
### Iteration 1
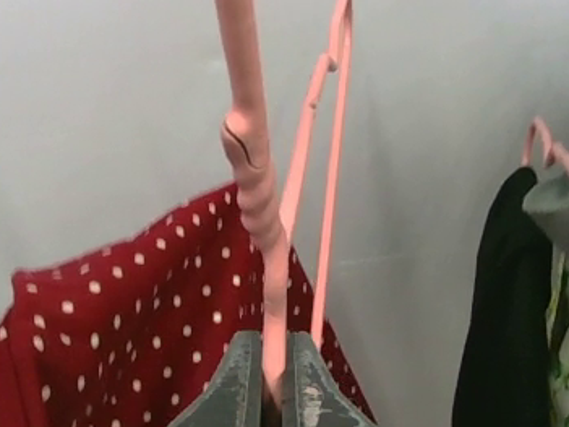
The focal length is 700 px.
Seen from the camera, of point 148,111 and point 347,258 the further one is point 347,258.
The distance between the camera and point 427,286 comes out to 51.8 cm.
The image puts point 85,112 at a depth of 42.4 cm.
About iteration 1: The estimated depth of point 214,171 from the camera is 45.3 cm.

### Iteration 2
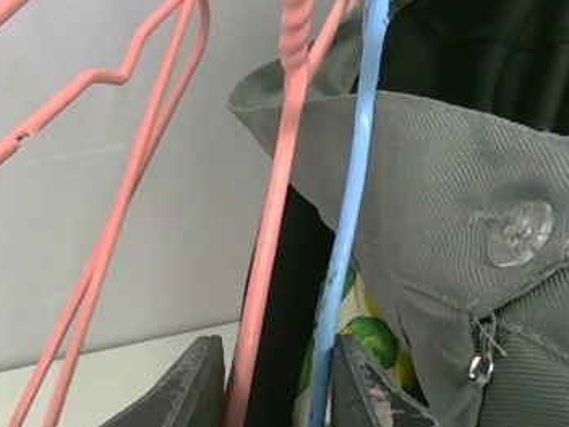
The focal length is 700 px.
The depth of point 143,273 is 56.3 cm.
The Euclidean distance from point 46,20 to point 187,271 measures 25.0 cm.
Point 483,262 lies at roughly 15.5 cm from the camera.

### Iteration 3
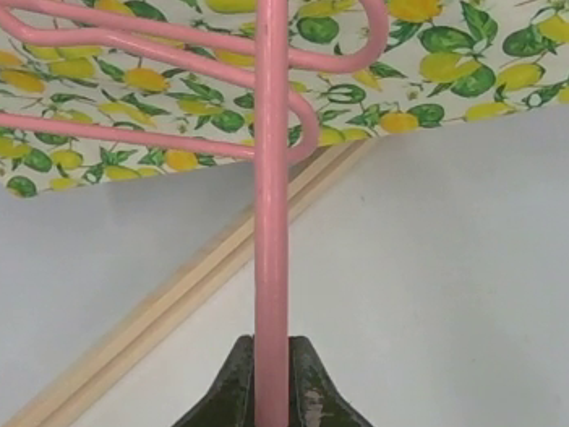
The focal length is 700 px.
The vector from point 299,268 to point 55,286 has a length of 20.9 cm.
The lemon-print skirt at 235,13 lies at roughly 28.9 cm from the camera.

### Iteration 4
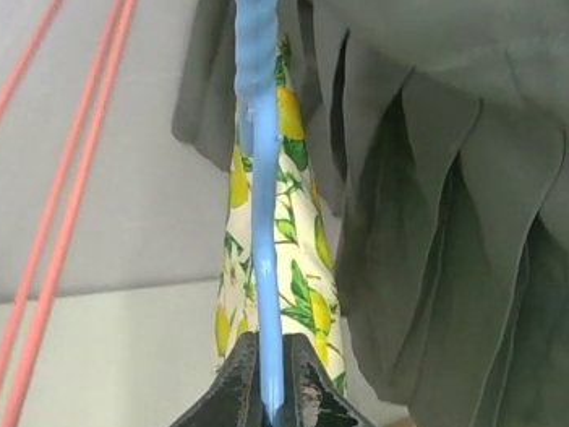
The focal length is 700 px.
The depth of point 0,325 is 67.3 cm.
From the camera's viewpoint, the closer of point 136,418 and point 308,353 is point 308,353.
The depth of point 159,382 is 61.5 cm.
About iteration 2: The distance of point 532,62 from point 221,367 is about 16.5 cm.
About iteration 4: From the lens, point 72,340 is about 65.3 cm away.
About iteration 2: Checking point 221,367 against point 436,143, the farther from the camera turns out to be point 436,143.
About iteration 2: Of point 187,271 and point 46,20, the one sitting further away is point 187,271.
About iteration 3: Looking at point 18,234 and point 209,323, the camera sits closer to point 209,323.
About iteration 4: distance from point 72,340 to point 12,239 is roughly 10.8 cm
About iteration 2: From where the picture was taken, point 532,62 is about 23.5 cm away.
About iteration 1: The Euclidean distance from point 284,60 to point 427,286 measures 20.7 cm.
